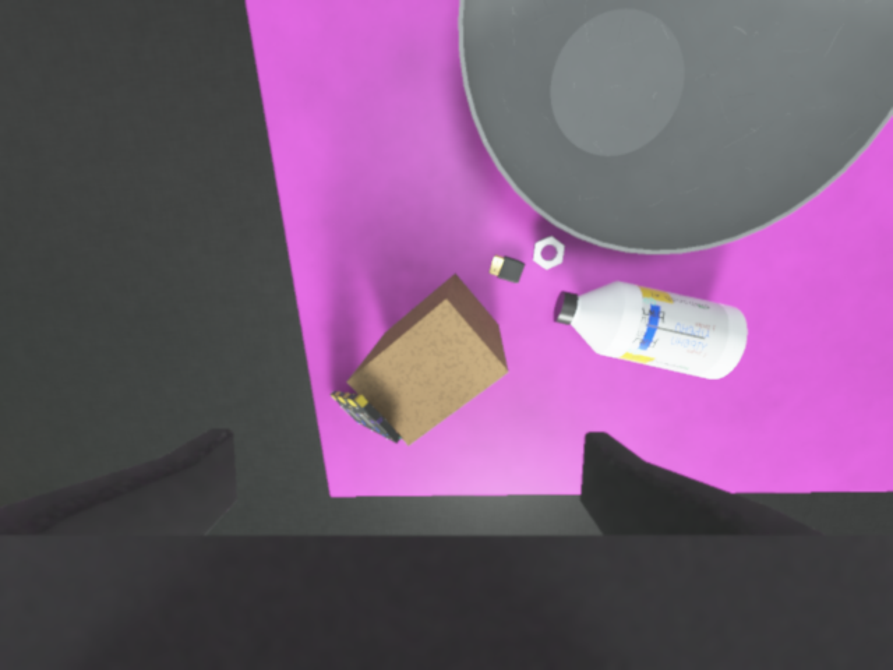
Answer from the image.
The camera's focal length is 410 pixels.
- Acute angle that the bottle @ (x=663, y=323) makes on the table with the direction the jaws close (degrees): 11
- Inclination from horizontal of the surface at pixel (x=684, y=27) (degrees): 47
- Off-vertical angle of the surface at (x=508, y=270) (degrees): 88
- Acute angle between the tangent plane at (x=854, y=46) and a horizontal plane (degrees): 67
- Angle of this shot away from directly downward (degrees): 17
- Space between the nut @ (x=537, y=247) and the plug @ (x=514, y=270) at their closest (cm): 0.8
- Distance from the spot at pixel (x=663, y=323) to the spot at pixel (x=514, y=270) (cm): 13.6
